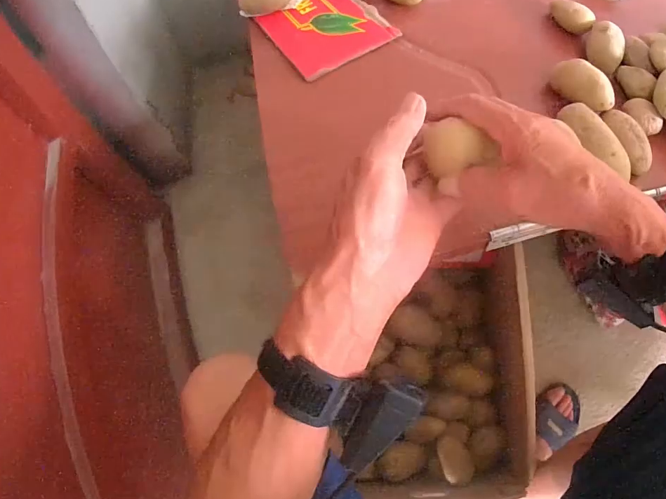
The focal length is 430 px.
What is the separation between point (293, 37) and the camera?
1.714 ft

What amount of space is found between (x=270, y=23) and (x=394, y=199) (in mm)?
425

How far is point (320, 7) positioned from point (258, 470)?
553mm

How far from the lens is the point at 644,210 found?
0.218 meters

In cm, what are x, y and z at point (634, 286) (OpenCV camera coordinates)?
(22.4, 2.4, 26.6)

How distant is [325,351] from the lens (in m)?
0.250

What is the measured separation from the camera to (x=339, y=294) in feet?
0.811

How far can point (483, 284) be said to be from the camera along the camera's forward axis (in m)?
0.716

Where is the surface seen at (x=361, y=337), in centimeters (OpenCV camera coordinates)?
(1.6, 5.3, 25.5)

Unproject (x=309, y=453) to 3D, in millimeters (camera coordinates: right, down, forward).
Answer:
(-21, 129, 257)

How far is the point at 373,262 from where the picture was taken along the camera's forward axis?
24.9cm

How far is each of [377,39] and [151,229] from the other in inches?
21.54

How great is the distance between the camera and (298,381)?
0.249 meters

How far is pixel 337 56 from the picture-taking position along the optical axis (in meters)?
0.499

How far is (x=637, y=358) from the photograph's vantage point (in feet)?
2.326
